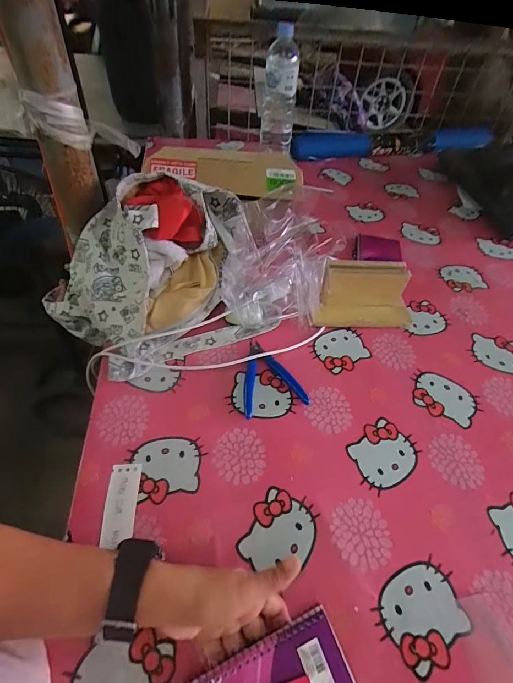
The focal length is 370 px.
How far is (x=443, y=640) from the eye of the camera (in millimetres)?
337

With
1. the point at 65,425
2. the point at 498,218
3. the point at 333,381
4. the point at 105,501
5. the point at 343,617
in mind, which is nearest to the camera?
the point at 343,617

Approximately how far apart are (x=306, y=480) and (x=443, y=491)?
0.517ft

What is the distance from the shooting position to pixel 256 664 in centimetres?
30.4

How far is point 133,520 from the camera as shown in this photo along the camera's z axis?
0.387 metres

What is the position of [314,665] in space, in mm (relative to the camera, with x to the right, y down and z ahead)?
(47, 267, 307)

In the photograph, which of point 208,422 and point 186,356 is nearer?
point 208,422

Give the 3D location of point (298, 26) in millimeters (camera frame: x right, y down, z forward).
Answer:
(86, -650, 768)

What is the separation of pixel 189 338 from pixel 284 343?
0.140 m

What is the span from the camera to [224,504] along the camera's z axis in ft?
1.322

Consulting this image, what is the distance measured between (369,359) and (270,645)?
1.182 ft

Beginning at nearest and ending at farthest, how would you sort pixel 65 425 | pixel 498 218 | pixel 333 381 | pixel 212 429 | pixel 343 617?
pixel 343 617 → pixel 212 429 → pixel 333 381 → pixel 498 218 → pixel 65 425

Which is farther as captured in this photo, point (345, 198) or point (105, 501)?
point (345, 198)

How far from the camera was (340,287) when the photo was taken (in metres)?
0.562

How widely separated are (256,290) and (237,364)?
4.81 inches

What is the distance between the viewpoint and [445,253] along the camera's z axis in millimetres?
726

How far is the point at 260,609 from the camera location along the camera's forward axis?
327 mm

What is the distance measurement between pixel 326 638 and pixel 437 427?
27.7 centimetres

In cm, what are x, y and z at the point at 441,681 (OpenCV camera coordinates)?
(15.9, 29.1, 31.9)

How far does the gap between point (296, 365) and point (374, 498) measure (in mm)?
195

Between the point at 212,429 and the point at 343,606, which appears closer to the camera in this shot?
the point at 343,606

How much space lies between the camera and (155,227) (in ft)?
1.675

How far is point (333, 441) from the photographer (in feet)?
1.505
